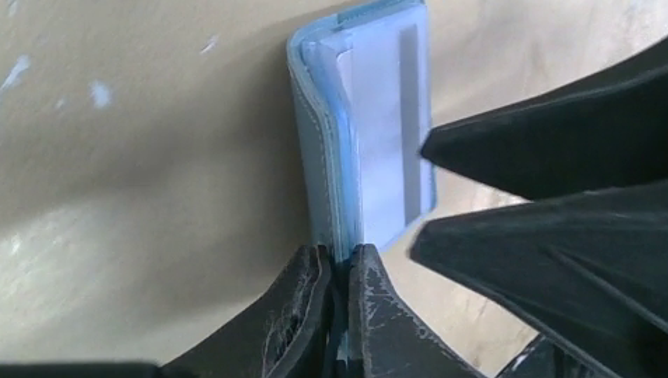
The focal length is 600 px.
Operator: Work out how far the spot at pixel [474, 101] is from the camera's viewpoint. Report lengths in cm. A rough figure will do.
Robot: 29cm.
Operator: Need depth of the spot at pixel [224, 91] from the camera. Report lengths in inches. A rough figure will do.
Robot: It's roughly 8in from the lens.
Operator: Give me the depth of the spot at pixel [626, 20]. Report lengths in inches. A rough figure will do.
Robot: Approximately 16in.
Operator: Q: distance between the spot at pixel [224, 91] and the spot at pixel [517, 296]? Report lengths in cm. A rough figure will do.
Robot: It comes to 11cm.
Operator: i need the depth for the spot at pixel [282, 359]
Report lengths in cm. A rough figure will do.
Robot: Maybe 8cm.
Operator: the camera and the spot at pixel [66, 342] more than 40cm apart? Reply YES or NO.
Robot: NO
